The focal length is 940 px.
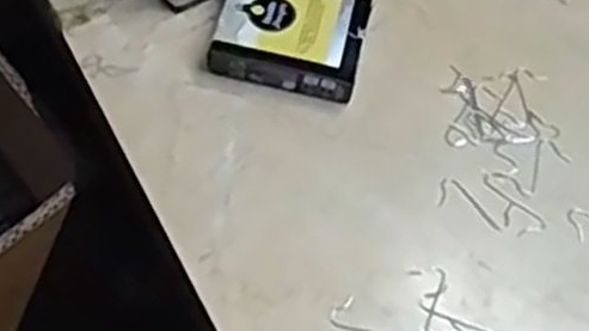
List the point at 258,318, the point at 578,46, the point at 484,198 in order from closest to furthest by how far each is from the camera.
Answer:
the point at 258,318
the point at 484,198
the point at 578,46

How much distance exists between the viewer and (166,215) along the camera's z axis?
1.356 ft

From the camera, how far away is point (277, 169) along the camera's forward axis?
1.432 feet

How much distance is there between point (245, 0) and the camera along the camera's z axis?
0.46 metres

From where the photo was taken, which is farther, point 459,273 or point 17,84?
point 17,84

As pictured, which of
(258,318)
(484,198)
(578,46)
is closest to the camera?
(258,318)

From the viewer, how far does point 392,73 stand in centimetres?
47.0

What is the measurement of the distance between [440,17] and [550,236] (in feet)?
0.44

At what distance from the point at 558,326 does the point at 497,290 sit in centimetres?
2.9

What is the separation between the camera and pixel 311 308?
40.0 cm

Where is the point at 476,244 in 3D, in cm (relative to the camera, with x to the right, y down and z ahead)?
(8.1, 3.5, 42.3)

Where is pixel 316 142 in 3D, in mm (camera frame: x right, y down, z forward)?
(10, -11, 446)

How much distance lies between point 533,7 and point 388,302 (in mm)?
195

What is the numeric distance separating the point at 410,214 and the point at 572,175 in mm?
84

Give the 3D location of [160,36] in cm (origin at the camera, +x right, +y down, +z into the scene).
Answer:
(-6.7, -6.5, 47.1)

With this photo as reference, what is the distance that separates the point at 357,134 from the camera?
0.45m

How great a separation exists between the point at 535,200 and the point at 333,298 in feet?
0.36

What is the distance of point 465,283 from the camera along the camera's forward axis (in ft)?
1.35

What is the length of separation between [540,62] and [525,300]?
0.14 meters

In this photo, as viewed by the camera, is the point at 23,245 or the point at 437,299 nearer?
the point at 437,299

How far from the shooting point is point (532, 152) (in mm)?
455

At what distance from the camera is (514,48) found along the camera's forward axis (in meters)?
0.49

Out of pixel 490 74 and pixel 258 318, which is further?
pixel 490 74
